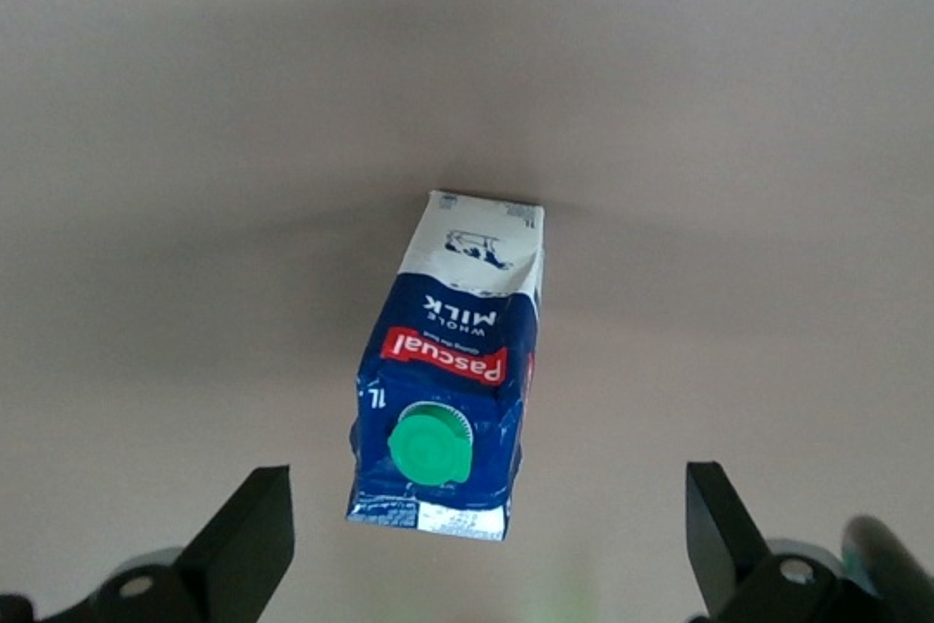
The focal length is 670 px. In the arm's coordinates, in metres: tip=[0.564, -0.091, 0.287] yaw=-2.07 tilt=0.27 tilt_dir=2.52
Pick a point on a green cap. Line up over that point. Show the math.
Green cap: pixel (431, 436)
Where the gripper would land: (527, 154)
Gap right in the image ≈ -0.032 m
Gap up in the image ≈ -0.058 m
Image right, in the arm's axes = (cos(yaw), sin(yaw)) = (cos(-2.07), sin(-2.07)) = (-0.479, -0.878)
Image up, in the arm's axes = (-sin(yaw), cos(yaw)) = (0.878, -0.479)
Move = gap right × image right + gap up × image up = -0.032 × (-0.479, -0.878) + (-0.058) × (0.878, -0.479) = (-0.036, 0.056) m
Goal = tip + move = (0.564, -0.091) + (-0.036, 0.056) = (0.528, -0.035) m
Distance to move = √((-0.036)² + 0.056²) = 0.067 m
Already lined up (within 0.02 m)? 0.067 ≥ 0.02, so no
